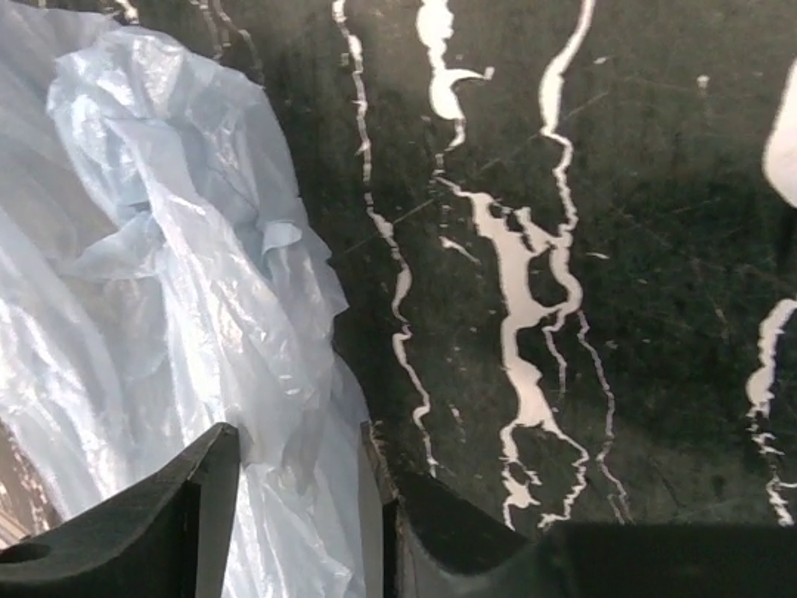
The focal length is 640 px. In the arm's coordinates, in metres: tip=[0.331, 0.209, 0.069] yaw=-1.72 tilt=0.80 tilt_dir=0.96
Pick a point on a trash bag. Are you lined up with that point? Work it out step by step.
Trash bag: pixel (120, 254)
Spot straight below the gripper: (323, 417)
Offset right in the image ≈ -0.060 m
Offset up in the image ≈ 0.029 m
Image right, in the arm's axes = (cos(yaw), sin(yaw)) = (cos(-1.72), sin(-1.72)) = (-0.149, -0.989)
Image up, in the arm's axes = (-sin(yaw), cos(yaw)) = (0.989, -0.149)
Move = offset right · image right + offset up · image up = -0.060 · (-0.149, -0.989) + 0.029 · (0.989, -0.149) = (0.038, 0.055) m
Target = tip + move = (0.331, 0.209) + (0.038, 0.055) = (0.369, 0.264) m
Length of the move = √(0.038² + 0.055²) = 0.067 m
Lined up (within 0.02 m)? 0.067 ≥ 0.02, so no
